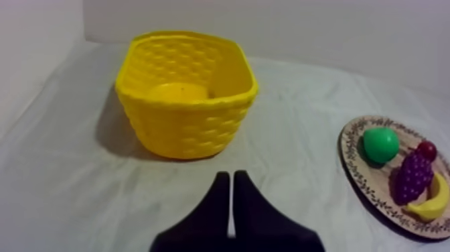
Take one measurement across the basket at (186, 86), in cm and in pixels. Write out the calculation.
Actual size ≈ 17.7 cm
Edges: (117, 78), (246, 111)
Size in the image = √((246 − 117)² + (111 − 78)²) = 133 px
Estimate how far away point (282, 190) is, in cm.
35.5
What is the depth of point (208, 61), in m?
0.497
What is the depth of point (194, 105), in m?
0.293
